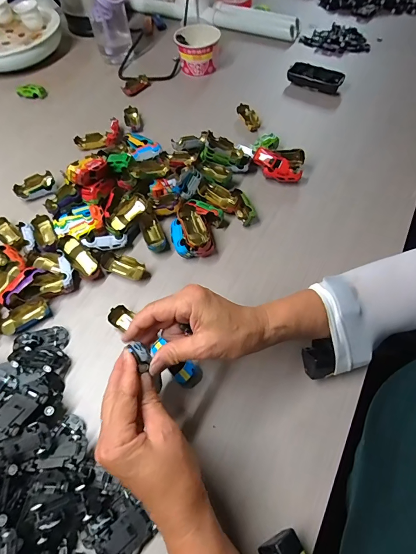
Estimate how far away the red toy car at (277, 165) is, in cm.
53.5
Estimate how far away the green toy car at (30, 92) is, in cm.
70.7
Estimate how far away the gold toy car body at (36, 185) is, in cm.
55.0
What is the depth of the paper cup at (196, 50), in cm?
71.0
